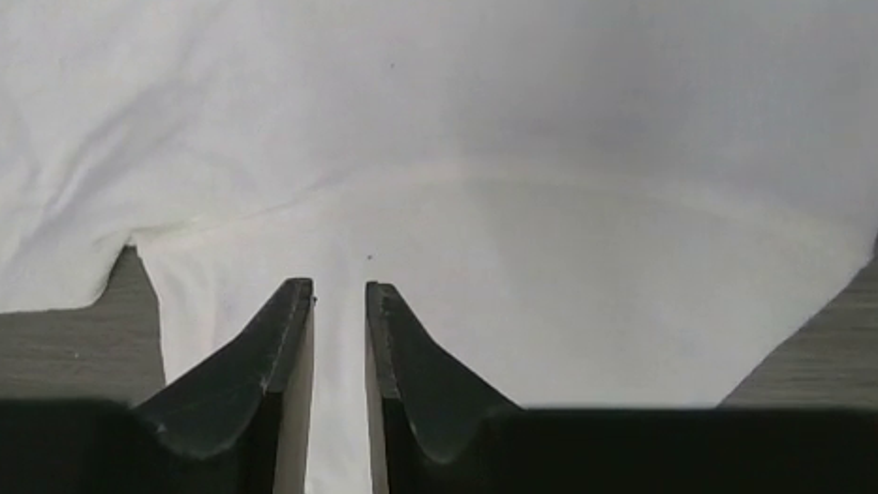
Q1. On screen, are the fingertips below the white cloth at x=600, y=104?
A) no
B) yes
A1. B) yes

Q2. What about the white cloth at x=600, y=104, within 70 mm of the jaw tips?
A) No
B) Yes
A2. A) No

